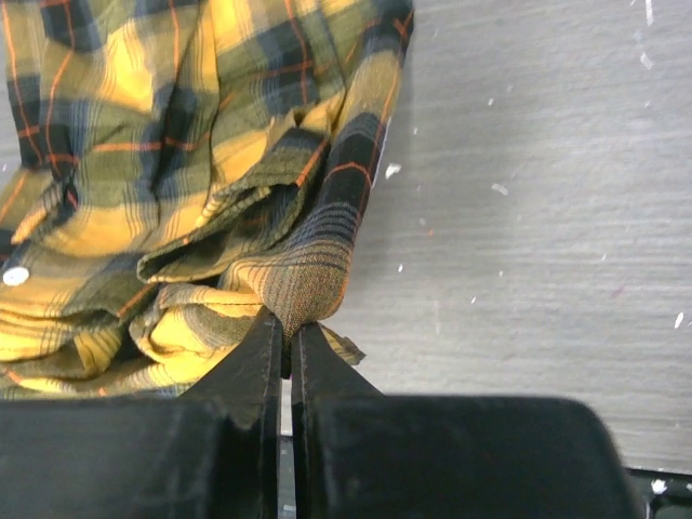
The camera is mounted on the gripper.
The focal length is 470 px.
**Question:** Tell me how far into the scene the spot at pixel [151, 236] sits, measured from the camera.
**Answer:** It's about 0.259 m away.

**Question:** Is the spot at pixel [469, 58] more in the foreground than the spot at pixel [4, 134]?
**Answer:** yep

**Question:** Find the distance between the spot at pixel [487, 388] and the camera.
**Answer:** It's about 0.315 m away.

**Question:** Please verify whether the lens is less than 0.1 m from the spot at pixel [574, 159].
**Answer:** nope

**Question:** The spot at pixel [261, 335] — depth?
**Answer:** That's 0.114 m.

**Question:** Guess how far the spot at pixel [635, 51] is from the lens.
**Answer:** Depth: 0.264 m.

